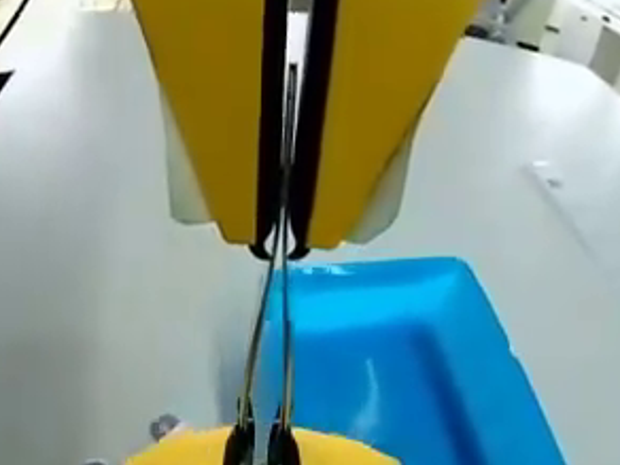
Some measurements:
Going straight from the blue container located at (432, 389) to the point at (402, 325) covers 4.4 cm.
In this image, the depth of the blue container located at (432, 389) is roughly 24.0 cm.
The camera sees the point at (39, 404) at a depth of 18.9 cm.
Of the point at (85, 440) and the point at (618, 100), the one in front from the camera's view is the point at (85, 440).
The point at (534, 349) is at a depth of 27.5 cm.
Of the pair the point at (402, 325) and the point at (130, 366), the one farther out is the point at (402, 325).
